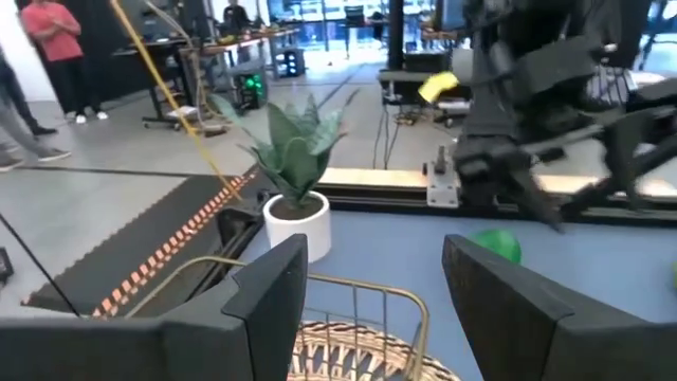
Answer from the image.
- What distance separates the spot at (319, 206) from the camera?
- Close to 506 mm.
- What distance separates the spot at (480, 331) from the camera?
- Close to 82 mm.
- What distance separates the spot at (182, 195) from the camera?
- Close to 2699 mm.
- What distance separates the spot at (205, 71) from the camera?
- Close to 4433 mm.
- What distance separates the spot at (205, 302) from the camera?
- Close to 65 mm.
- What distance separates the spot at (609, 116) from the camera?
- Close to 282 mm.
